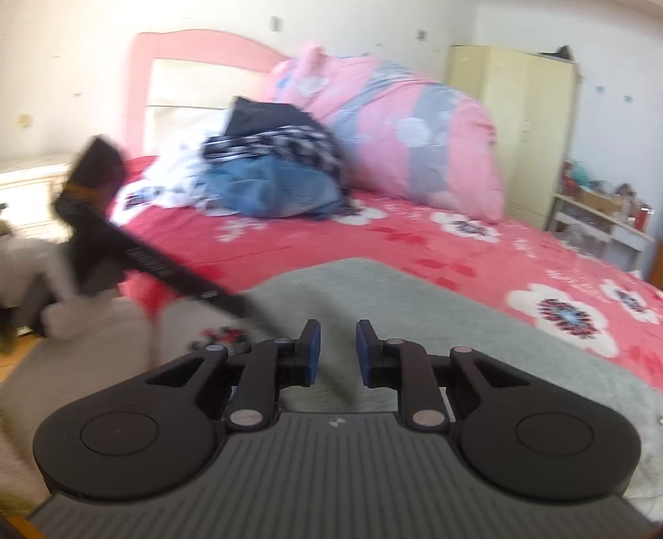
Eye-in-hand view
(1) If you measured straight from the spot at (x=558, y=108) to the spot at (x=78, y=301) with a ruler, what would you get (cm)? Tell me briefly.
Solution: approx 263.6 cm
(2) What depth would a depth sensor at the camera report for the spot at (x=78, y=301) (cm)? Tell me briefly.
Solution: Somewhere near 18.6 cm.
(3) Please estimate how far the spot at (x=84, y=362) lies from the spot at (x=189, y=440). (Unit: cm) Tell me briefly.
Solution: Looks like 26.8 cm.
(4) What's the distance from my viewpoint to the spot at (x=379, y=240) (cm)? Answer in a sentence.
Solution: It's about 65.9 cm away.
